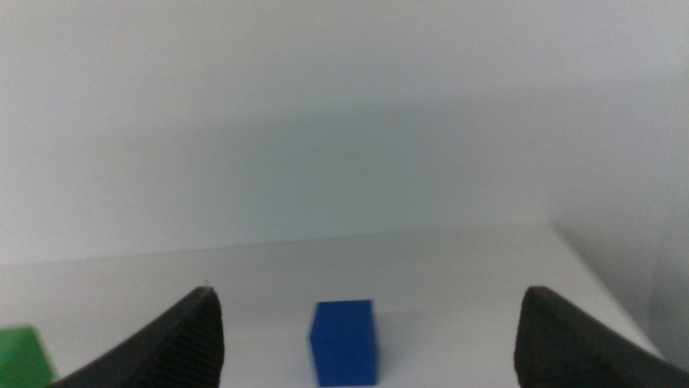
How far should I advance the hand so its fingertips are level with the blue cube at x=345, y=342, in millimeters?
about 220 millimeters
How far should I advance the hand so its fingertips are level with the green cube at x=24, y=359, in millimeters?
about 176 millimeters
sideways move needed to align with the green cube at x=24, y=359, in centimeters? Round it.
left by 23 centimeters
